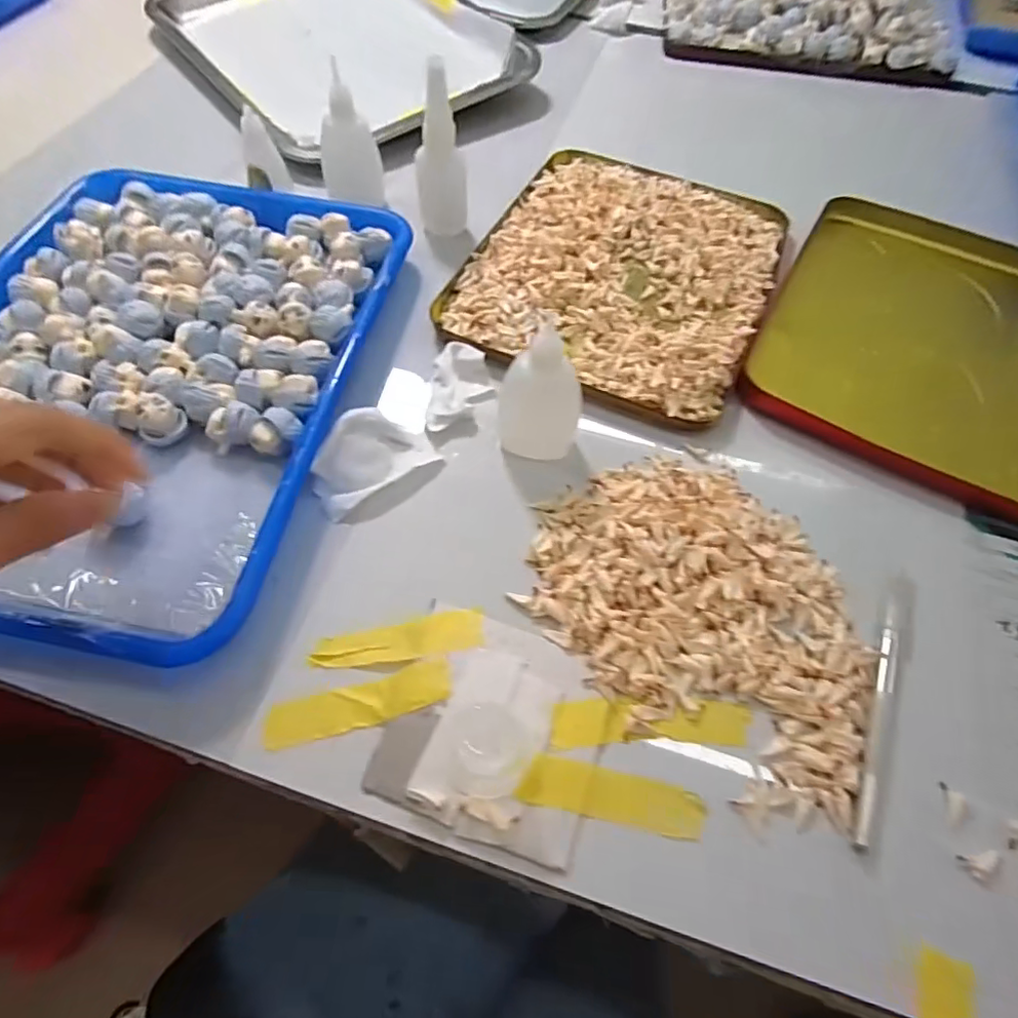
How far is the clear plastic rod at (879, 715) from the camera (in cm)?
26.7
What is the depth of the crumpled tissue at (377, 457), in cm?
32.5
